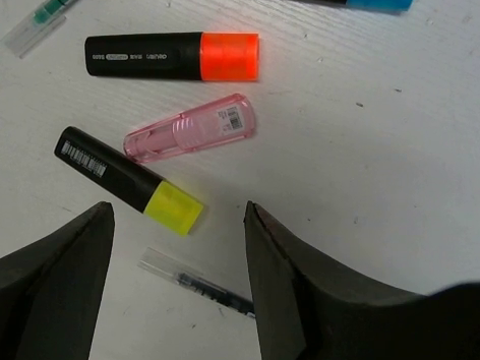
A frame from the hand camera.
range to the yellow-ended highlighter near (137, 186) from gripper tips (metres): 0.114
